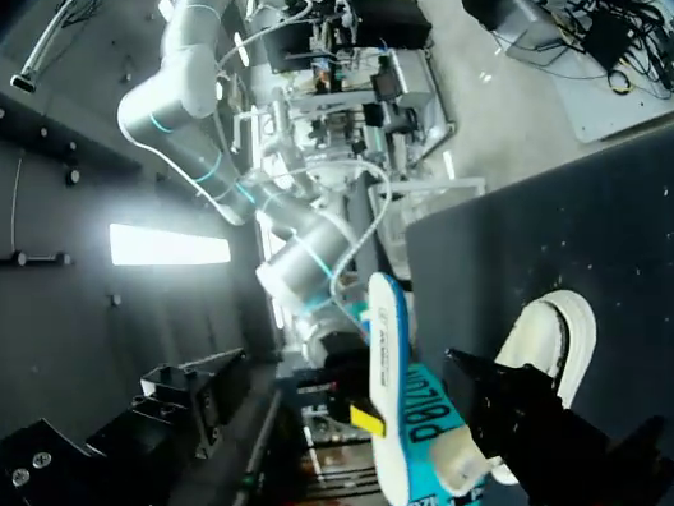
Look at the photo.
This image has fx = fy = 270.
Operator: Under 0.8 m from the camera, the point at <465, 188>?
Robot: no
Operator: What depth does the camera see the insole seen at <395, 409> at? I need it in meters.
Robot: 0.17
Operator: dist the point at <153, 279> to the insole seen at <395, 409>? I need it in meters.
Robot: 3.28
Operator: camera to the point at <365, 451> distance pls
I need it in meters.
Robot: 3.12
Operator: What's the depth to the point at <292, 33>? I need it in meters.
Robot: 1.49
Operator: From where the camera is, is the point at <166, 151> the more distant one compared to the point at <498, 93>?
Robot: no
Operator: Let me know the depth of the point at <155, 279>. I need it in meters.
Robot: 2.65
